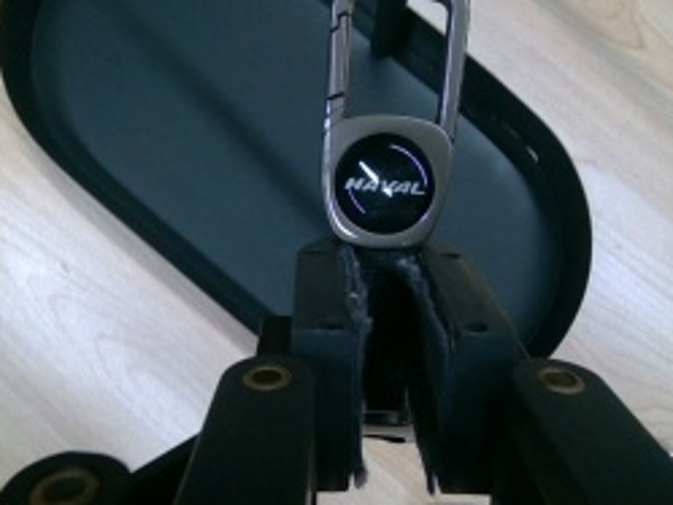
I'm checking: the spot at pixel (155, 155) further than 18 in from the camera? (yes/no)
No.
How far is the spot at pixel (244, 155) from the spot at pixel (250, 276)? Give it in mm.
59 mm.
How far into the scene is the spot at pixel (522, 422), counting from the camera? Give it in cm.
6.9 cm.
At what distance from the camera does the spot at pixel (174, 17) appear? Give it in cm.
28.8 cm.
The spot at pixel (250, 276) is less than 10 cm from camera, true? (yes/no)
No.
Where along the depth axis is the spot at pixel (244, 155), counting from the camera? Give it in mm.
286 mm.
